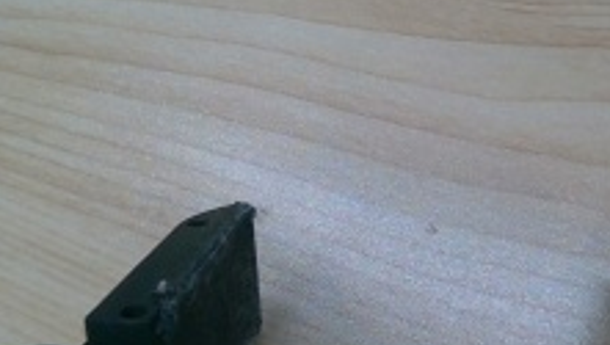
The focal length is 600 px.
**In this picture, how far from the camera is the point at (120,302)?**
68 mm.

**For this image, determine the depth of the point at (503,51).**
132 mm.

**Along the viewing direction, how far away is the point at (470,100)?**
125 mm.

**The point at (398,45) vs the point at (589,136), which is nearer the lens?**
The point at (589,136).

